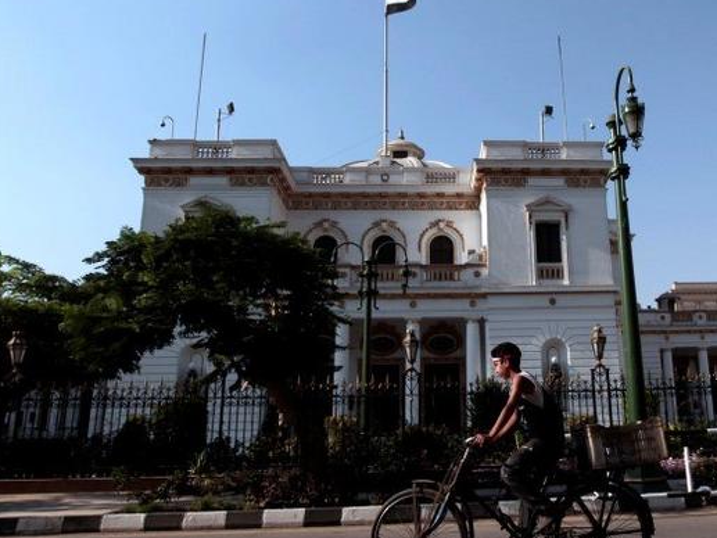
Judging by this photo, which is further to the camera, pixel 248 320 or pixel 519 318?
pixel 519 318

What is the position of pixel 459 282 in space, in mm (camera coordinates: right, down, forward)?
(3899, 498, 25016)

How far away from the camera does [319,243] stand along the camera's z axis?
28.0 meters

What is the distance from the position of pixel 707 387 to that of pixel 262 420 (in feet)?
37.8

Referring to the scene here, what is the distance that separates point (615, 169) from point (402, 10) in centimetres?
2375

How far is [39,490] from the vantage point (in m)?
13.5

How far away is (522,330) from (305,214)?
10399 mm

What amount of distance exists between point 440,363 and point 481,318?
3.22m

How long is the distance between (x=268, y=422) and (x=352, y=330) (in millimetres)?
7109

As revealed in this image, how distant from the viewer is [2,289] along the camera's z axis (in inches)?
827

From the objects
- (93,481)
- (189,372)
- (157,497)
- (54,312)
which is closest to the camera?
(157,497)

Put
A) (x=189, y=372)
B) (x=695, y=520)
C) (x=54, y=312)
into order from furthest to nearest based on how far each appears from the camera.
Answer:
(x=189, y=372) > (x=54, y=312) > (x=695, y=520)

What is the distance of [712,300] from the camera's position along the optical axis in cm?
4662

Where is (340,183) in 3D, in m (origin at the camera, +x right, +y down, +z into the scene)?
(-0.74, -3.66, 28.19)

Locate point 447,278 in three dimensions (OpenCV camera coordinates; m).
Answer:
(3.45, 0.34, 25.22)

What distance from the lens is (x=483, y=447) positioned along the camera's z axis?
459 centimetres

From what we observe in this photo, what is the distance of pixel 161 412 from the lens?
16894 millimetres

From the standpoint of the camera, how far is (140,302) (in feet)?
34.6

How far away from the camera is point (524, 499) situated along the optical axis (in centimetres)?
460

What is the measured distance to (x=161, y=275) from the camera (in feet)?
35.5

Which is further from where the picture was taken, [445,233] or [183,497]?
[445,233]

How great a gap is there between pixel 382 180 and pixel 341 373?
8.46 meters
